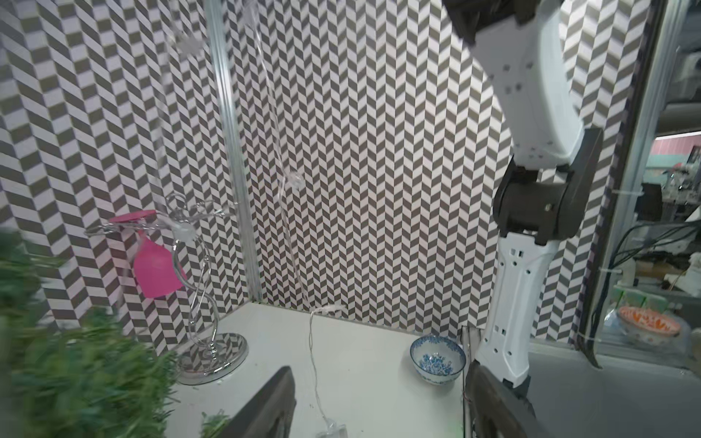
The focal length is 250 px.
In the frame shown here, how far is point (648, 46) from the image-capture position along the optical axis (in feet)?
1.44

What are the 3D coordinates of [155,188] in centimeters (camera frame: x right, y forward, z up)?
(-49.9, 58.4, 8.9)

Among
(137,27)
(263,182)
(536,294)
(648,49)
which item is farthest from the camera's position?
(263,182)

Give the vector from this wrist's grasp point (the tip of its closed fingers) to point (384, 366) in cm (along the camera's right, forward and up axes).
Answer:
(4.6, 45.4, -23.9)

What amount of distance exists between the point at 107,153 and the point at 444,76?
73.3cm

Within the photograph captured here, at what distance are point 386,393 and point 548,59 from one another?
53.2cm

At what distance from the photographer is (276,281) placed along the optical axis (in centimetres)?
86.9

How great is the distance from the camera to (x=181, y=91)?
61.6 centimetres

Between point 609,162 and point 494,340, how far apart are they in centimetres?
44.7

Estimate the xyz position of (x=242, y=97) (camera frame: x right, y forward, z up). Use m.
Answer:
(-0.364, 0.737, 0.369)

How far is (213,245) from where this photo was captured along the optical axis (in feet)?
2.44

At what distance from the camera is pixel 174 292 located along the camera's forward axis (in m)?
0.65

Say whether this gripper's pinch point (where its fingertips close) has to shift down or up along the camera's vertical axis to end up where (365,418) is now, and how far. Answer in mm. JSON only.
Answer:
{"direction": "down", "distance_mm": 268}

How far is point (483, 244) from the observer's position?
61.6 cm

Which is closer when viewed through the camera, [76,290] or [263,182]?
[76,290]

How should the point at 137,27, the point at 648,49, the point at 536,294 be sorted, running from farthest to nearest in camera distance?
1. the point at 137,27
2. the point at 648,49
3. the point at 536,294

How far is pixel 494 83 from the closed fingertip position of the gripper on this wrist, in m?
0.25

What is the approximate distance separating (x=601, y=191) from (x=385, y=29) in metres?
0.58

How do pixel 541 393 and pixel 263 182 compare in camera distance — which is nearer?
pixel 541 393

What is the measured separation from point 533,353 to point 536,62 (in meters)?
0.61

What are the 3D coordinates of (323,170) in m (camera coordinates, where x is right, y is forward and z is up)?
(-0.117, 0.716, 0.158)

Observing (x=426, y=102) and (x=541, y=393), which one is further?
(x=426, y=102)

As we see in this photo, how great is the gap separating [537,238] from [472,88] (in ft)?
1.32

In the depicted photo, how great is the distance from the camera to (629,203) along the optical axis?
0.48 m

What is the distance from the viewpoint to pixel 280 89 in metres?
0.70

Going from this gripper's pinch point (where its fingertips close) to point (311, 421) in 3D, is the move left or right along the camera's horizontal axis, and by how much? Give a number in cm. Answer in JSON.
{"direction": "left", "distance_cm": 9.3}

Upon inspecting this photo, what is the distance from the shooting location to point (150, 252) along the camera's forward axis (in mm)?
549
